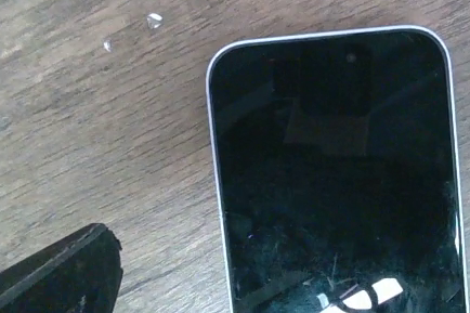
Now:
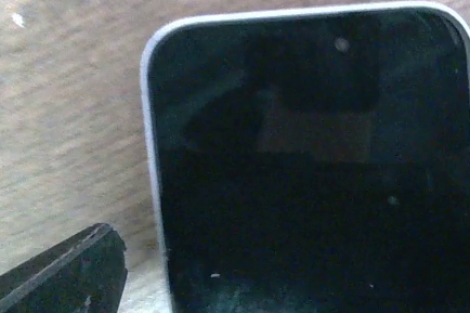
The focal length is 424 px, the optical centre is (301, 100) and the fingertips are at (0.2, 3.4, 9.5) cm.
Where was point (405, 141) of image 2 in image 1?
[396, 134]
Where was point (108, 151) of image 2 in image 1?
[173, 142]
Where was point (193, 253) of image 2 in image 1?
[242, 215]
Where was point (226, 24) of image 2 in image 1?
[266, 44]
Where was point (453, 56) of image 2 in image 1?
[433, 65]
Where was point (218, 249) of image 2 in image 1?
[261, 213]
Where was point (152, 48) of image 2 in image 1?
[213, 62]
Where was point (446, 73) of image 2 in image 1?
[428, 77]
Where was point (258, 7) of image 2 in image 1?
[285, 31]
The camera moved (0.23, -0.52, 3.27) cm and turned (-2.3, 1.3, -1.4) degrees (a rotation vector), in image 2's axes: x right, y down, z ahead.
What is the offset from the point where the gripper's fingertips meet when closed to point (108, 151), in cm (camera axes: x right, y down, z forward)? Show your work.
Same point in image 1: (173, 142)
Lens distortion: small
Without the rotation = (173, 142) rotated by (2.3, -1.3, 1.4) degrees = (162, 122)
Parallax in x = 162 − 108 = 54 px
Pixels from centre = 162 − 301 = -139 px
Depth = (focal length × move right − pixels from centre × move ahead) ÷ parallax = (424 × 0.23 − (-139) × 3.27) ÷ 54 = (97.52 − (-454.53)) ÷ 54 = 552.05 ÷ 54 = 10.2 cm
Right of the camera = (x − centre x) × depth ÷ focal length = (108 − 301) × 10.2 ÷ 424 = -4.6 cm
Down from the camera = (y − centre y) × depth ÷ focal length = (151 − 100) × 10.2 ÷ 424 = 1.2 cm
From the fingertips = (right, down, depth) − fingertips = (-4.6, 1.2, 10.2) − (0.2, 3.4, 9.5) = (-4.8, -2.2, 0.7) cm
Would the fingertips close on that exact spot? maybe
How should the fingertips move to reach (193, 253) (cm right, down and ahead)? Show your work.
Same point in image 1: (242, 215)
Lens distortion: small
Without the rotation = (242, 215) rotated by (2.3, -1.3, 1.4) degrees = (230, 196)
Parallax in y = 196 − 253 = -57 px
Pixels from centre = 196 − 100 = 96 px
Depth = (focal length × move down − pixels from centre × move ahead) ÷ parallax = (424 × (-0.52) − 96 × 3.27) ÷ (-57) = (-220.48 − 313.92) ÷ (-57) = -534.4 ÷ (-57) = 9.4 cm
Right of the camera = (x − centre x) × depth ÷ focal length = (193 − 301) × 9.4 ÷ 424 = -2.4 cm
Down from the camera = (y − centre y) × depth ÷ focal length = (253 − 100) × 9.4 ÷ 424 = 3.4 cm
From the fingertips = (right, down, depth) − fingertips = (-2.4, 3.4, 9.4) − (0.2, 3.4, 9.5) = (-2.6, 0.0, -0.1) cm
Would the fingertips close on that exact spot? maybe
